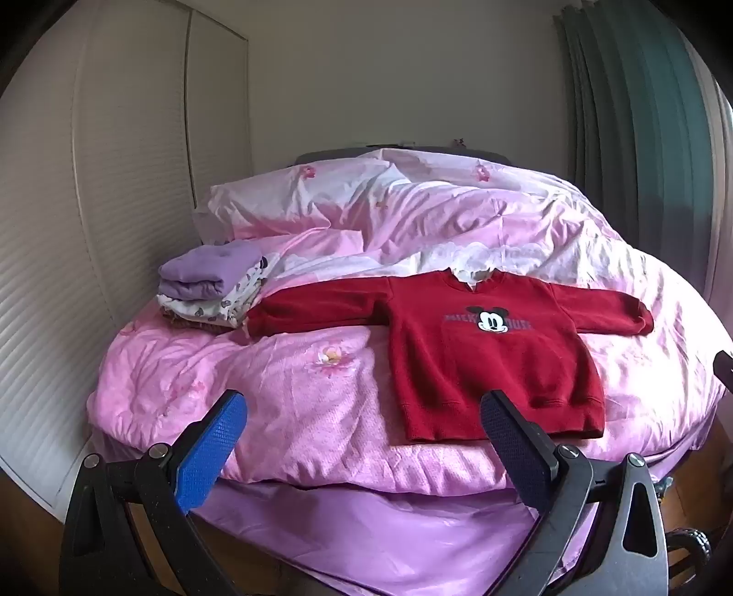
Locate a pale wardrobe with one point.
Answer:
(92,220)

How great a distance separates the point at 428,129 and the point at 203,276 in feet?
7.622

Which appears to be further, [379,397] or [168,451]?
[379,397]

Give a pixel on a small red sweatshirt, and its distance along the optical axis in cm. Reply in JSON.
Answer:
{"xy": [463, 353], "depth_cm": 39.3}

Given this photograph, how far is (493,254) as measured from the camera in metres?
0.650

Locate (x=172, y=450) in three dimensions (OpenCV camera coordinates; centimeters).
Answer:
(-5.9, 4.3, 6.5)

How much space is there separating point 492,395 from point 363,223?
2.503ft

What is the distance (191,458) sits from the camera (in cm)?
6.6

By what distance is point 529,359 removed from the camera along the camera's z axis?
382mm

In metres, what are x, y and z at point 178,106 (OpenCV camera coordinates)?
(-1.141, -1.268, 1.110)

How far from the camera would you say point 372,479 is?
282mm

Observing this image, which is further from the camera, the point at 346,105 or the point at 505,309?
the point at 346,105

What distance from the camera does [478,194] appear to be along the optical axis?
731 millimetres

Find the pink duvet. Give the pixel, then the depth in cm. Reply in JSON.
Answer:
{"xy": [284, 394], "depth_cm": 36.5}

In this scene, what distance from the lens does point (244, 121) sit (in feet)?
6.309

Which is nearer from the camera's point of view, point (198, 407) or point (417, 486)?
point (417, 486)

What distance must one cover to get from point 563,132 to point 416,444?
303.1 centimetres

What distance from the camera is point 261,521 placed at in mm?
259

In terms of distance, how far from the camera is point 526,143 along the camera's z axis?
1933 mm

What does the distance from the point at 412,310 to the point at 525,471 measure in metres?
0.425
